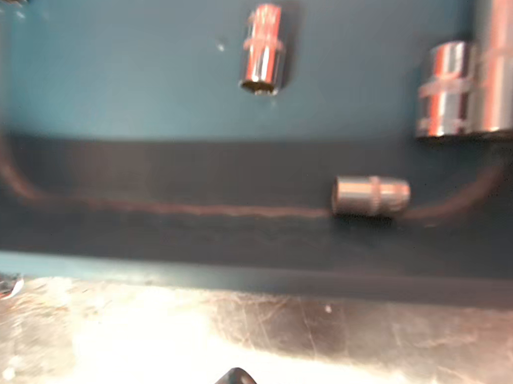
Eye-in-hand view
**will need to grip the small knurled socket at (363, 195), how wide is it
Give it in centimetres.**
1.4

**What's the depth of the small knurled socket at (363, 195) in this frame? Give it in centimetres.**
12.0

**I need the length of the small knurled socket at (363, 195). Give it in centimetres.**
2.6

